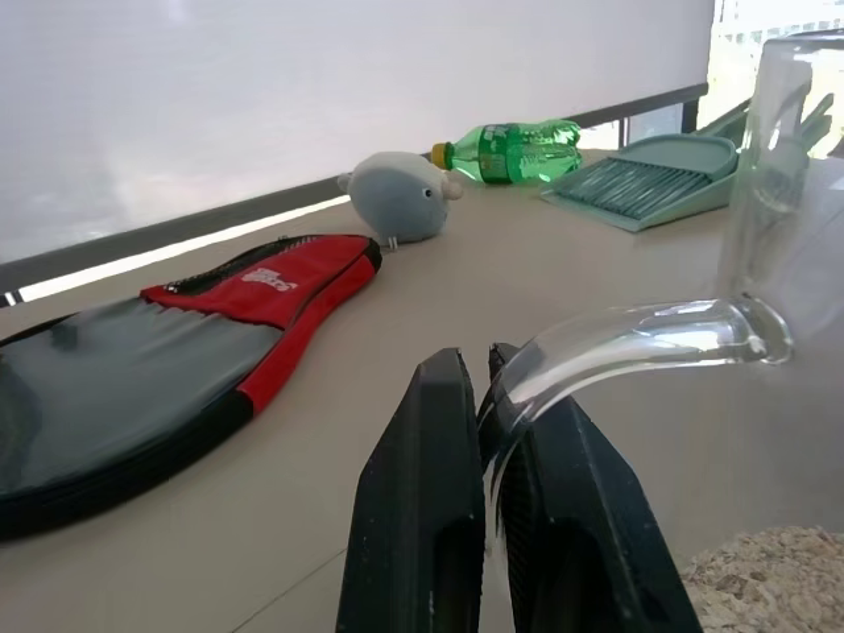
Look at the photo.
greater camera distance (the grey round soft toy, the green bottle):
the green bottle
the grey round soft toy_width:
74 millimetres
the grey round soft toy @ [400, 194] to the green bottle @ [511, 152] dist:
194 millimetres
